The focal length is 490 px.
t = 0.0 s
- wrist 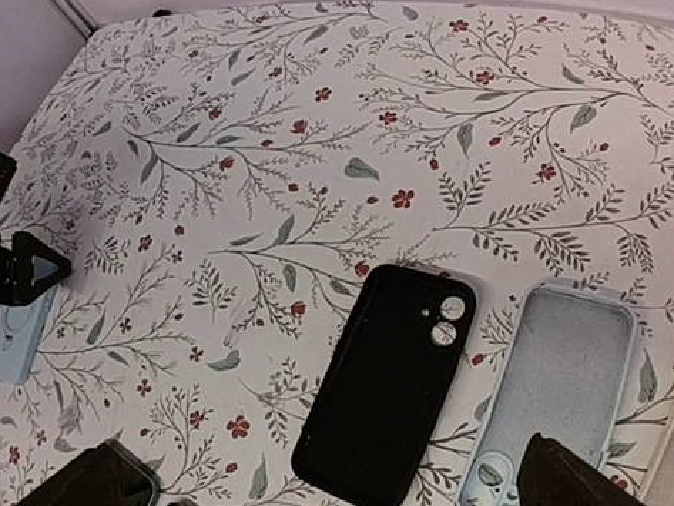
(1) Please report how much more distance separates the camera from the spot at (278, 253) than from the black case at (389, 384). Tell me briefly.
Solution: Approximately 7.4 cm.
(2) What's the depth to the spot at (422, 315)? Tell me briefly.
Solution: Estimated at 30.8 cm.
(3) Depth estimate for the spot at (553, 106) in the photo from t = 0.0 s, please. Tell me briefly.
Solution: 34.4 cm, roughly.
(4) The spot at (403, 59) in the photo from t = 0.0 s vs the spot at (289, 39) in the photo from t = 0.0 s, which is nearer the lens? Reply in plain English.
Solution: The spot at (403, 59) in the photo from t = 0.0 s, I think.
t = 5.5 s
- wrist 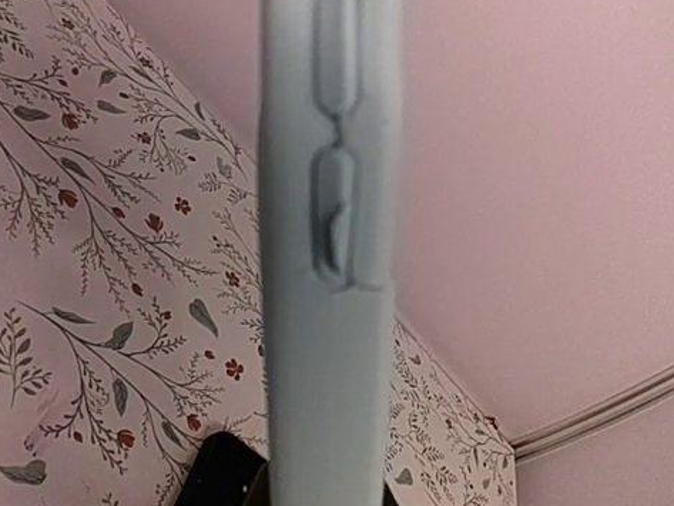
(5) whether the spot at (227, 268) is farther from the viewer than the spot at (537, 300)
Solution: no
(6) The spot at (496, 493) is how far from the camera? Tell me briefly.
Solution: 57.5 cm or so.
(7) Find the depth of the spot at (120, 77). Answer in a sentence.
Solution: I'd estimate 39.9 cm.
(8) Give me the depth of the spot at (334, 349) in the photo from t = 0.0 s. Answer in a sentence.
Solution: It's roughly 32.1 cm from the lens.
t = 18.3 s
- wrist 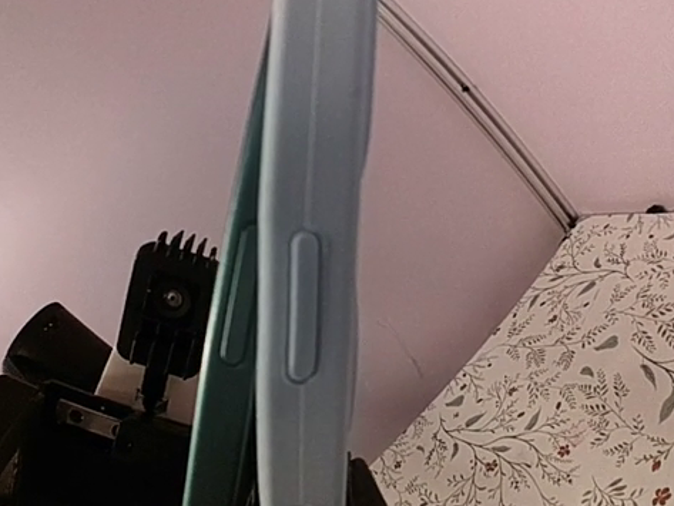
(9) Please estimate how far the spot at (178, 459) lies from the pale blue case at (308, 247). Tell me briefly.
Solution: 16.3 cm or so.
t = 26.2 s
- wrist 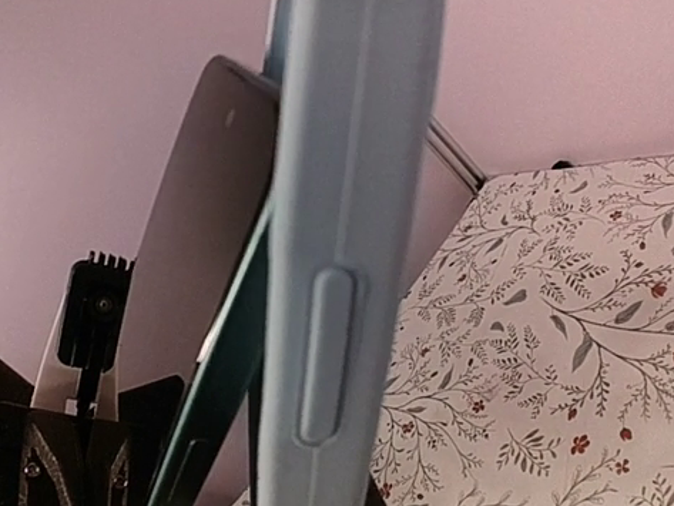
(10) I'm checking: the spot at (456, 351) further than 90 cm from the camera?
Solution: no
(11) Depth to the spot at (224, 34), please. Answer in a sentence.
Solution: It's 66.2 cm away.
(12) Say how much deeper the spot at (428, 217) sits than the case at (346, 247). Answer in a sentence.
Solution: It's 76.3 cm farther away.
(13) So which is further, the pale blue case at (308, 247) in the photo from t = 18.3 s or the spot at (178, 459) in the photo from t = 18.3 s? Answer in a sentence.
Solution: It's the spot at (178, 459) in the photo from t = 18.3 s.
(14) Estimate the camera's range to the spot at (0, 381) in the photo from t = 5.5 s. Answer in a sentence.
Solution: I'd estimate 20.5 cm.
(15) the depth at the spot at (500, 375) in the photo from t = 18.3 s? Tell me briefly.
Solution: Roughly 59.4 cm.
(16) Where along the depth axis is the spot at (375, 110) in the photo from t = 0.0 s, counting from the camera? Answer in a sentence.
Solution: That's 39.9 cm.
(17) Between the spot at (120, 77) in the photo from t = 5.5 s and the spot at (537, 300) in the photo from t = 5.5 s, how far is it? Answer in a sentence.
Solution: I'd say 53.6 cm.
